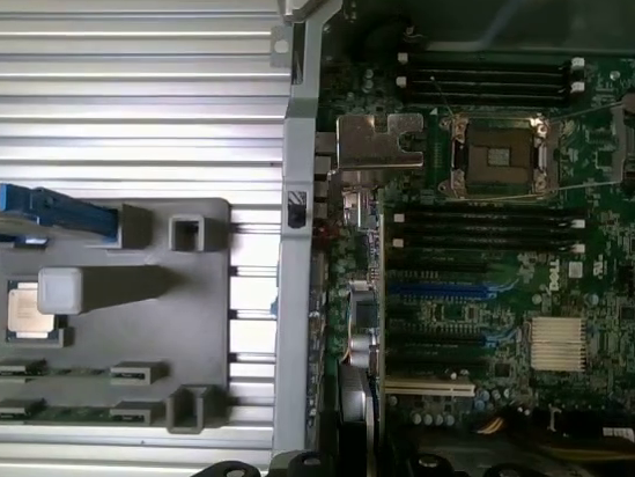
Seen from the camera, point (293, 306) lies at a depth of 0.24 m.
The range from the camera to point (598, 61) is 0.39 m.
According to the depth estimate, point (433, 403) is 0.38 m from the camera.
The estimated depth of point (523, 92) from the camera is 0.39 m.
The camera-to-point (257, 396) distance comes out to 0.41 m.
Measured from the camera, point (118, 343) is 0.41 m away.
